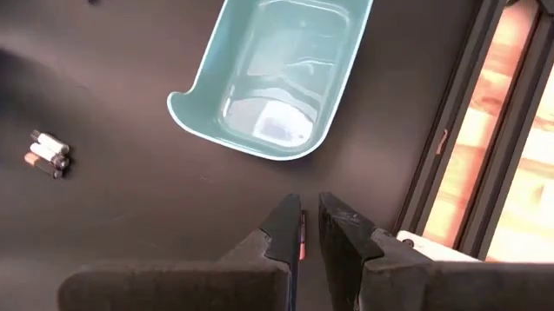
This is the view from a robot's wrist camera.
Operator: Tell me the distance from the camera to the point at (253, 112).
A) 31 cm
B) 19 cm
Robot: A)
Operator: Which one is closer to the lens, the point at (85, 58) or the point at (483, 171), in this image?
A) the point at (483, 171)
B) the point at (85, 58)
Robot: A)
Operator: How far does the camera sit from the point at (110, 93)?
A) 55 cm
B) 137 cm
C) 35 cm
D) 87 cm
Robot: C)
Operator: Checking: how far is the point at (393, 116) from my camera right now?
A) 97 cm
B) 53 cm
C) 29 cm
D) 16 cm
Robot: C)
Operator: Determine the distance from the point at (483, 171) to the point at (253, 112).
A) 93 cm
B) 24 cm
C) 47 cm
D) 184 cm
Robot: B)
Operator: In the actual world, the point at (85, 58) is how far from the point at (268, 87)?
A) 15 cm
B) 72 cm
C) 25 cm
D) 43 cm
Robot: C)
